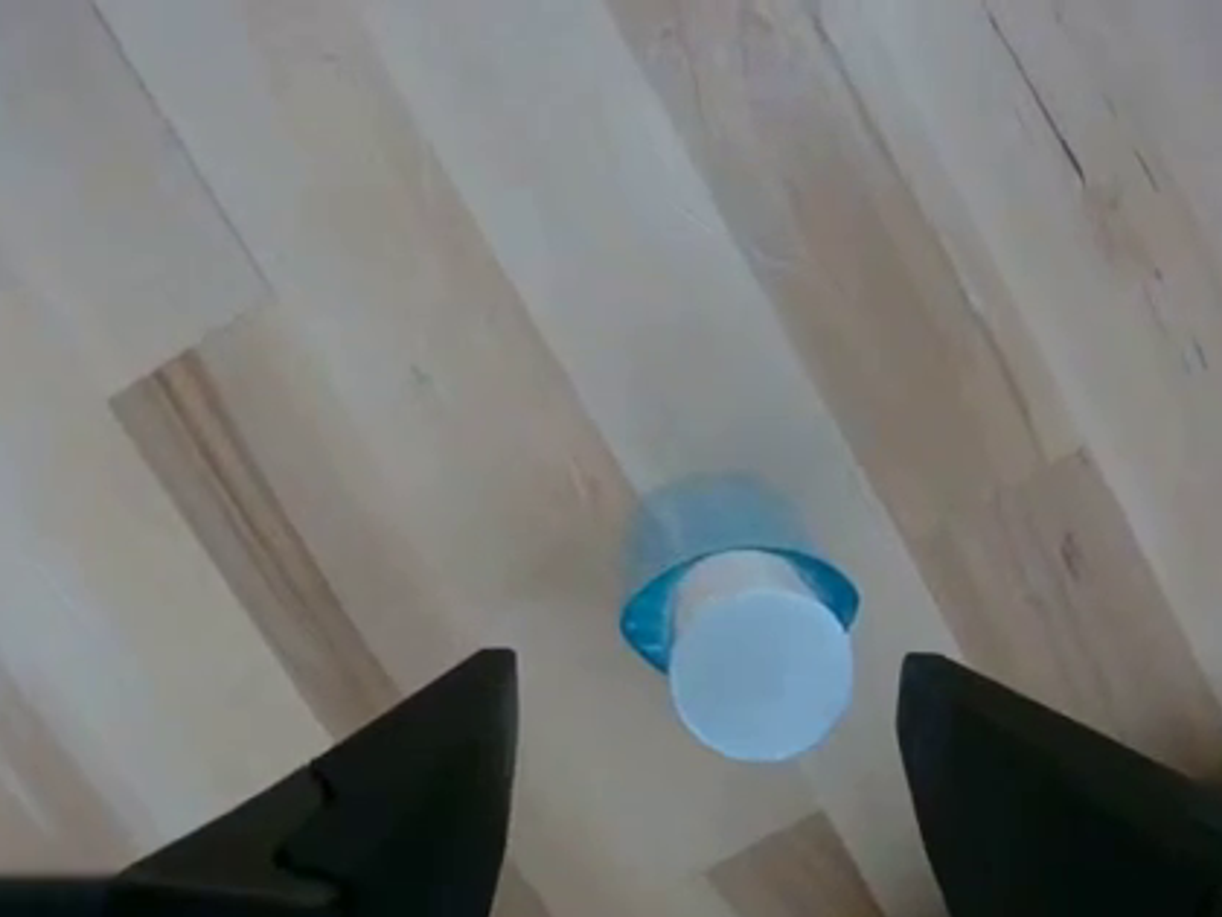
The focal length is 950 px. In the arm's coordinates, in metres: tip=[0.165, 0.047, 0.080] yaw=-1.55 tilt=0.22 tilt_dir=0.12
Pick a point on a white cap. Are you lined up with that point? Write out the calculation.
White cap: pixel (757, 638)
Spot straight below the gripper: (705, 663)
Gap right in the picture ≈ 0.007 m
Gap up in the picture ≈ 0.003 m
Picture right, in the arm's axes = (cos(yaw), sin(yaw)) = (cos(-1.55), sin(-1.55)) = (0.021, -1.000)
Picture up, in the arm's axes = (-sin(yaw), cos(yaw)) = (1.000, 0.021)
Move = gap right × picture right + gap up × picture up = 0.007 × (0.021, -1.000) + 0.003 × (1.000, 0.021) = (0.003, -0.007) m
New position = tip + move = (0.165, 0.047) + (0.003, -0.007) = (0.168, 0.040) m
Distance to move = √(0.003² + (-0.007)²) = 0.008 m
Lined up (within 0.02 m)? 0.008 < 0.02, so yes
